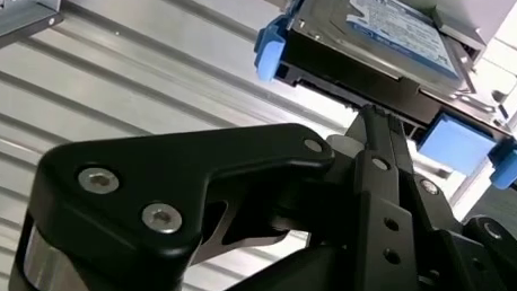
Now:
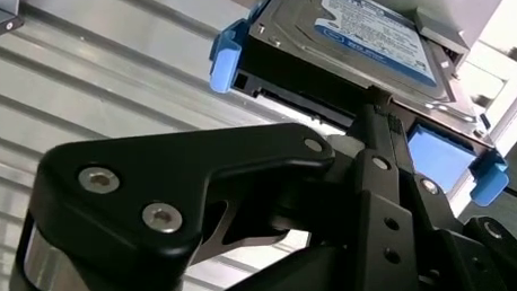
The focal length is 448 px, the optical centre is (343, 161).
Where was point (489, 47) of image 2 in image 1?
[504, 44]
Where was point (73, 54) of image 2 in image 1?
[109, 48]
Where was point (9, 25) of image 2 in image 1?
[51, 21]
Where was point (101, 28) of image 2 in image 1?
[135, 24]
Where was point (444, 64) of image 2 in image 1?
[463, 59]
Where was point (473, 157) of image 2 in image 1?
[493, 143]
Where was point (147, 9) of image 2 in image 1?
[180, 6]
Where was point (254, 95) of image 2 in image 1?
[293, 84]
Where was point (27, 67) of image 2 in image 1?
[65, 60]
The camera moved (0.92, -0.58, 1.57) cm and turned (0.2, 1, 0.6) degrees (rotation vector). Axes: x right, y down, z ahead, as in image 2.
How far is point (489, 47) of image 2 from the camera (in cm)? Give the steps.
Same point in image 1: (504, 44)
Lens distortion: small
Without the rotation = (504, 44) rotated by (-0.2, -1, -0.6) degrees = (494, 45)
Disparity in x = 494 - 489 = 5 px, too small to triangulate
Depth by eye ≈ 30.7 cm
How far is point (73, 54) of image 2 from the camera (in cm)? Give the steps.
Same point in image 1: (109, 48)
Lens distortion: small
Without the rotation = (109, 48) rotated by (-0.2, -1, -0.6) degrees = (98, 51)
Disparity in x = 98 - 73 = 25 px
Pixels from centre = 98 - 343 = -245 px
Depth = (focal length * move right - pixels from centre * move ahead) / disparity = (448 * 0.92 - (-245) * 1.57) / 25 = (412.16 - (-384.65)) / 25 = 796.81 / 25 = 31.9 cm
